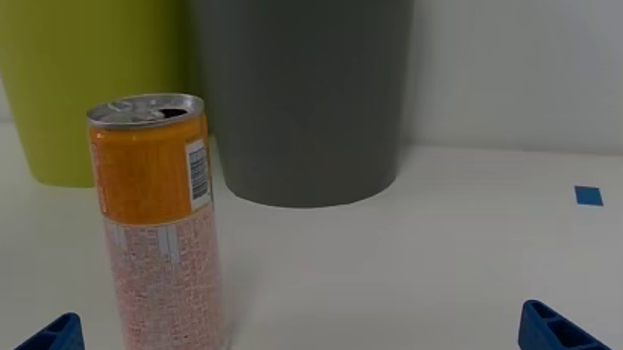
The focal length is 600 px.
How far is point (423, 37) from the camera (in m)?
0.585
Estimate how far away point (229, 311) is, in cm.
35.2
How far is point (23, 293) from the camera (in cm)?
37.7
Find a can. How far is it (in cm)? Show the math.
Position in the image: (152, 173)
Endpoints: (109, 245), (214, 231)
Span in the image = √((214 − 109)² + (245 − 231)²) = 106 px
Actual span ≈ 4.7 cm
Distance from the camera = focal length × actual span / span in the image = 600 × 4.7 / 106 = 26.6 cm
